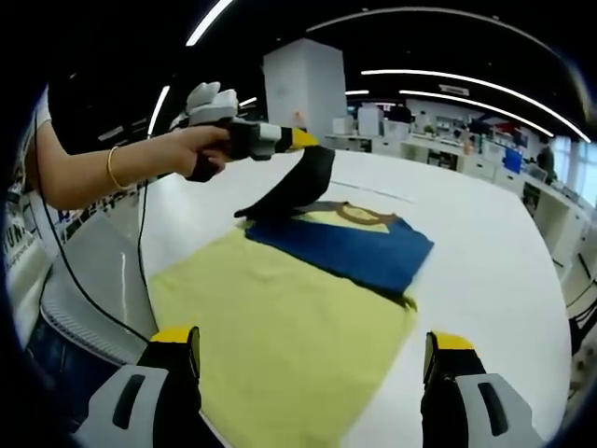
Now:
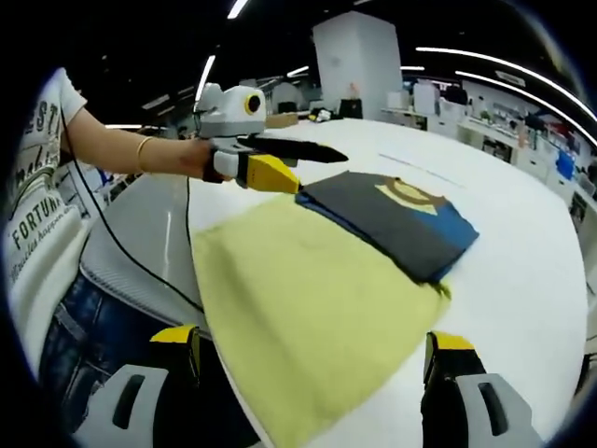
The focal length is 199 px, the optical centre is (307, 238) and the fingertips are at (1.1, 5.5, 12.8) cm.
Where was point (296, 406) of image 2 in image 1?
[284, 439]
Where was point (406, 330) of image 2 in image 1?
[379, 347]
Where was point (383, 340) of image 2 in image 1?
[358, 361]
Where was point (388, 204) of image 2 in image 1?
[339, 229]
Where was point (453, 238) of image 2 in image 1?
[409, 251]
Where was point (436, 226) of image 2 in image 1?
[390, 243]
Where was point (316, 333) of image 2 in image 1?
[288, 364]
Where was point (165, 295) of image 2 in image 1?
[127, 342]
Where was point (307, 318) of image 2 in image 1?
[275, 351]
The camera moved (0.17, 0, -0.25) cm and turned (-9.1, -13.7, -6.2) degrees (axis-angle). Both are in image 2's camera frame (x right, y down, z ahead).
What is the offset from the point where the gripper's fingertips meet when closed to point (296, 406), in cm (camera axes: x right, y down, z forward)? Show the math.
Same point in image 1: (284, 439)
Lens distortion: too large to triangulate
Estimated depth ≈ 12.6 cm
Right of the camera ≈ -1.0 cm
Down from the camera ≈ 14.5 cm
From the fingertips = (right, down, depth) - fingertips = (-1.0, 14.5, 12.6) - (1.1, 5.5, 12.8) = (-2.1, 9.0, -0.2) cm
Would the fingertips close on that exact spot? no
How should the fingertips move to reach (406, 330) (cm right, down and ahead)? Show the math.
Same point in image 1: (379, 347)
Lens distortion: too large to triangulate
Estimated depth ≈ 16.0 cm
Right of the camera ≈ 9.5 cm
Down from the camera ≈ 8.9 cm
From the fingertips = (right, down, depth) - fingertips = (9.5, 8.9, 16.0) - (1.1, 5.5, 12.8) = (8.4, 3.4, 3.2) cm
Would the fingertips close on that exact spot? no
